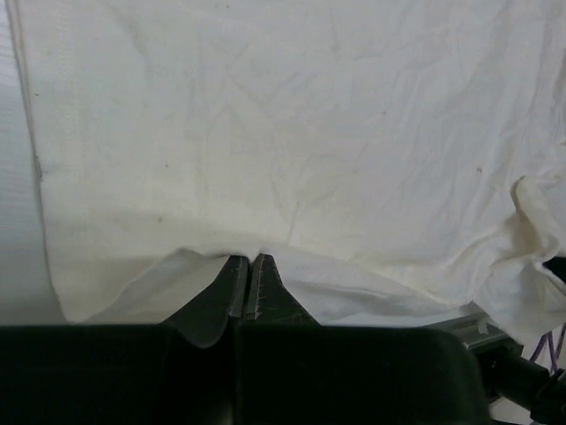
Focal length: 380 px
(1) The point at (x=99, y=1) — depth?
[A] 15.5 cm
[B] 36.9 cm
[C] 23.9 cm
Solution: A
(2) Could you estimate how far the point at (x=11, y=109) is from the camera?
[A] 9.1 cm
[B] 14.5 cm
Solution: B
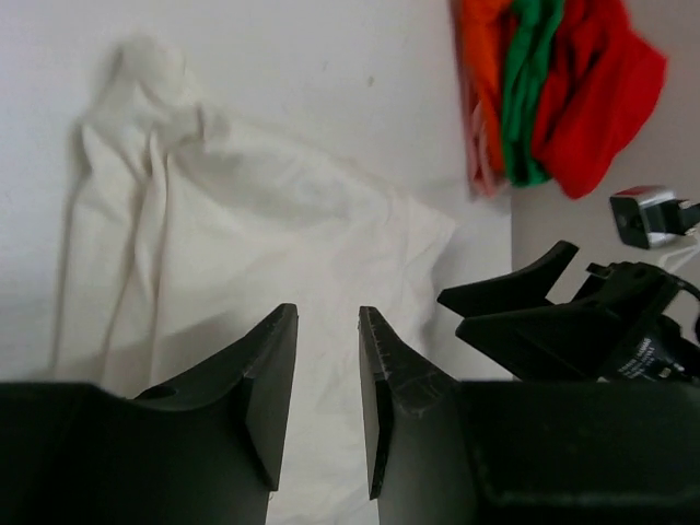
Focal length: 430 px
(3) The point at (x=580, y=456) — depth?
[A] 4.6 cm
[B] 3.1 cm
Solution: B
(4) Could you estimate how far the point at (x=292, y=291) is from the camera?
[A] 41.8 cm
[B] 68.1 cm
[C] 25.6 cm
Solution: C
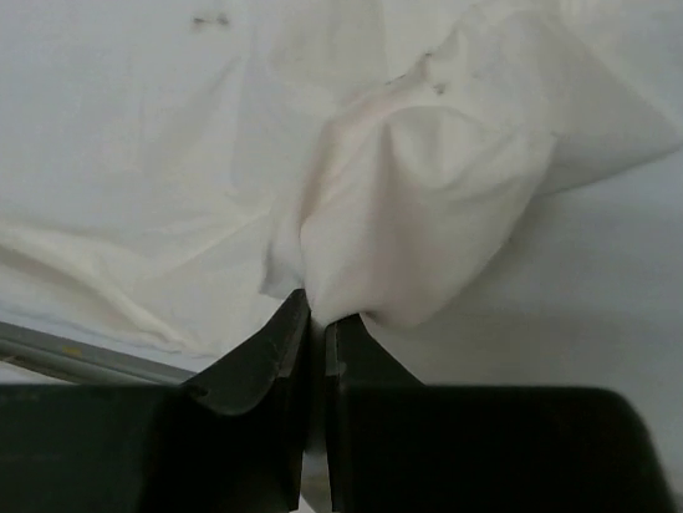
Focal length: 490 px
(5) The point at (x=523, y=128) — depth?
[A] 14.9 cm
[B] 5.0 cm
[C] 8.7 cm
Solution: A
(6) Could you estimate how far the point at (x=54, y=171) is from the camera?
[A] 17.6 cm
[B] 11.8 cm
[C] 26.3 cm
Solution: C
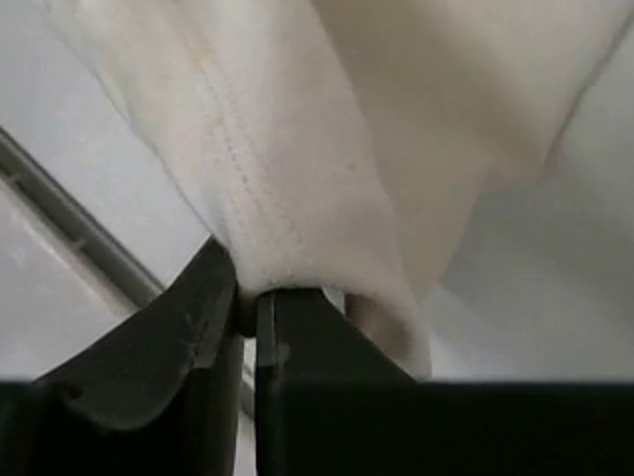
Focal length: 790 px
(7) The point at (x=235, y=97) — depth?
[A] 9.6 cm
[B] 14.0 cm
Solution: B
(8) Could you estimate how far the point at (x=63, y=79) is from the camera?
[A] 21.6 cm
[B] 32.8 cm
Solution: B
